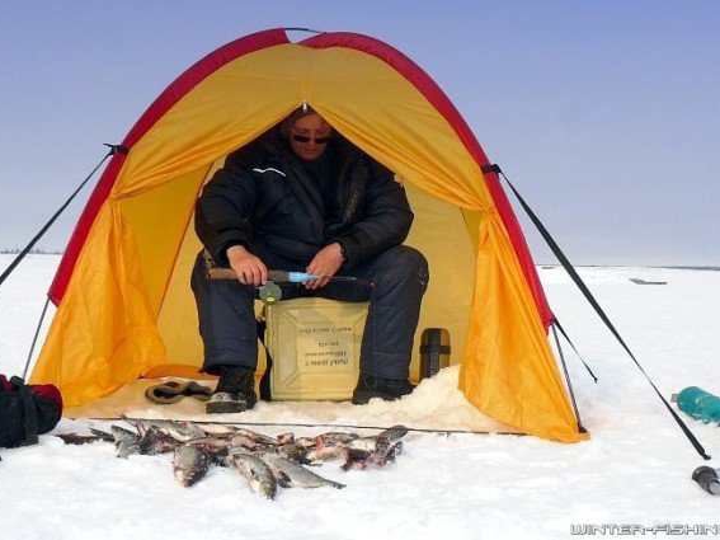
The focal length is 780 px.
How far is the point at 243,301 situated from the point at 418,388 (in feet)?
3.37

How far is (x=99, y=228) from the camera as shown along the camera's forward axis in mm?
3940

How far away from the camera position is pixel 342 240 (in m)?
4.11

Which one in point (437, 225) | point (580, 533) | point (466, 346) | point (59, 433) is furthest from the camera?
point (437, 225)

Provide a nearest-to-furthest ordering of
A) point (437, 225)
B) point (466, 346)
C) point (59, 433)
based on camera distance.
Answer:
1. point (59, 433)
2. point (466, 346)
3. point (437, 225)

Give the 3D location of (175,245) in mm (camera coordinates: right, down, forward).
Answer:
(-1224, -161, 5150)

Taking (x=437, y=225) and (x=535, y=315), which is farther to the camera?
(x=437, y=225)

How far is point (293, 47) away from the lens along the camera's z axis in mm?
4489

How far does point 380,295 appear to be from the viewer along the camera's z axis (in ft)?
13.7

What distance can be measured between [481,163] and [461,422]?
50.4 inches

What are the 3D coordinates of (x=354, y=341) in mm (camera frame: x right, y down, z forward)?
(-29, 396, 4353)

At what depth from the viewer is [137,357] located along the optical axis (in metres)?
4.20

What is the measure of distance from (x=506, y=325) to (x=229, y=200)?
163 cm

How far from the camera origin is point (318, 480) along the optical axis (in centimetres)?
264

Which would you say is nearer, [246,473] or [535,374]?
[246,473]

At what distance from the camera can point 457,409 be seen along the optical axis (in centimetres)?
386

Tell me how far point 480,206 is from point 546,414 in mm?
1041

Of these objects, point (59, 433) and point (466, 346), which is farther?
point (466, 346)

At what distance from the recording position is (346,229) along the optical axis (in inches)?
177

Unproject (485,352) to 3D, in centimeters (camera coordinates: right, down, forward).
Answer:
(60, 39, 375)

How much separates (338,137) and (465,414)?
6.23ft

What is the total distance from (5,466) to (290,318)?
1883 millimetres

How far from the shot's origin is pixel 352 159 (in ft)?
15.0
